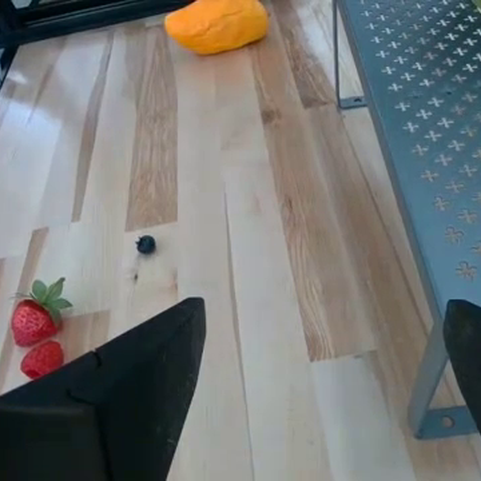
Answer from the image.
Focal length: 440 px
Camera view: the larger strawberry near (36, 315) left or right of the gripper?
From what I can see, left.
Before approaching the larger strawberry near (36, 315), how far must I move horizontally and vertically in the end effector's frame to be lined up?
Move 0.186 m left and 0.098 m down.
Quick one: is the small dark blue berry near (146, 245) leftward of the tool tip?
yes
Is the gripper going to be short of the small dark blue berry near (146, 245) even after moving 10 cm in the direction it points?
yes
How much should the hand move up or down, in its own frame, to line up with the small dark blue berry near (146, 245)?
Go 0.070 m down.
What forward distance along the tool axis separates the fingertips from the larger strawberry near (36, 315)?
0.170 m or so.
